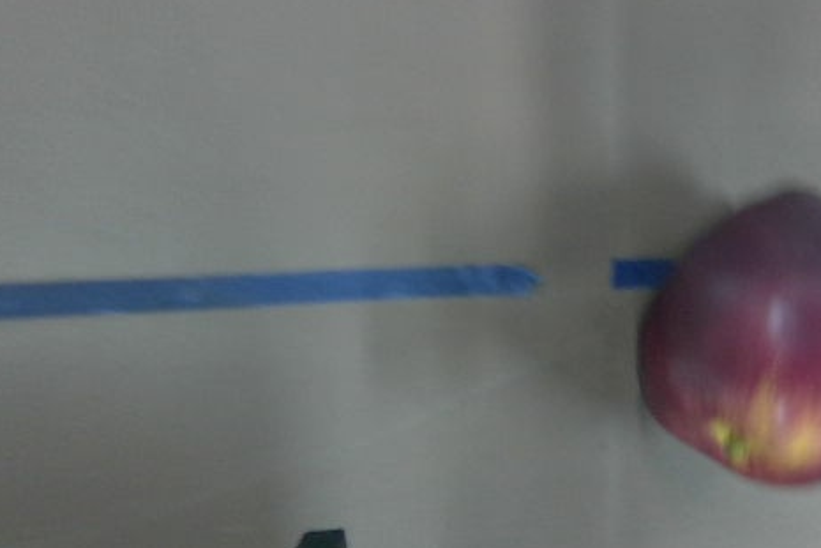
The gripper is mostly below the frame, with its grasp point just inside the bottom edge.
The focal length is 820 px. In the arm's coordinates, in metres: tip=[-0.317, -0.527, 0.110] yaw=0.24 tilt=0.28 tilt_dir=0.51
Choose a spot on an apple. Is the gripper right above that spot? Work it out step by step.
Apple: pixel (742, 366)
Where the gripper would land: (475, 413)
Gap right in the image: about 0.071 m
Gap up in the image: about 0.019 m
Image right, in the arm's axes = (cos(yaw), sin(yaw)) = (cos(0.24), sin(0.24)) = (0.971, 0.238)
Image up, in the arm's axes = (-sin(yaw), cos(yaw)) = (-0.238, 0.971)
Move = gap right * image right + gap up * image up = 0.071 * (0.971, 0.238) + 0.019 * (-0.238, 0.971) = (0.064, 0.035) m
New position = tip + move = (-0.317, -0.527) + (0.064, 0.035) = (-0.253, -0.492) m
Length of the move = sqrt(0.064^2 + 0.035^2) = 0.073 m
Lined up (within 0.02 m)? 0.073 >= 0.02, so no
